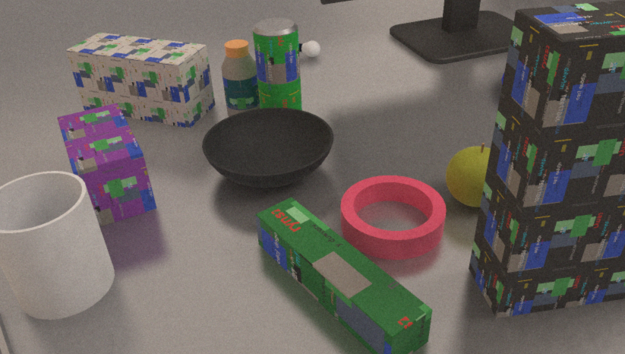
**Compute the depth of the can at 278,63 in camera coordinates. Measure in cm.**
The scene depth at the can at 278,63 is 62.9 centimetres.

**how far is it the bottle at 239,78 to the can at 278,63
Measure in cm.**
The vector from the bottle at 239,78 to the can at 278,63 has a length of 7.7 centimetres.

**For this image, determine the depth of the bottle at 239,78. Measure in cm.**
In this image, the depth of the bottle at 239,78 is roughly 68.5 centimetres.

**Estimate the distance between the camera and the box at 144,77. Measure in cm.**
The box at 144,77 has a depth from the camera of 68.5 centimetres.

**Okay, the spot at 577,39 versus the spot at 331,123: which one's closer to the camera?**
Between the spot at 577,39 and the spot at 331,123, the one more in the foreground is the spot at 577,39.

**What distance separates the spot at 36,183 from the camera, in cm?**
From the lens, the spot at 36,183 is about 46.1 centimetres away.

